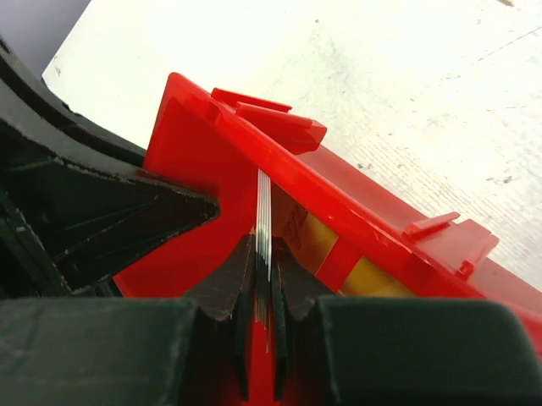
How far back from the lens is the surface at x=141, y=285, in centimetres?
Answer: 18.2 centimetres, roughly.
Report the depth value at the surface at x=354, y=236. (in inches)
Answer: Looks like 3.6 inches.
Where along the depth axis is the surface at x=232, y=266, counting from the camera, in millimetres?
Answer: About 104 millimetres.
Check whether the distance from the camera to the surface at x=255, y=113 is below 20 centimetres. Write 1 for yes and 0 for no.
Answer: 1
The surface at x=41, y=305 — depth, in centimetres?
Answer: That's 3.3 centimetres.
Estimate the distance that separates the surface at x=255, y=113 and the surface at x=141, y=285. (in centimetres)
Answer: ~11.3 centimetres
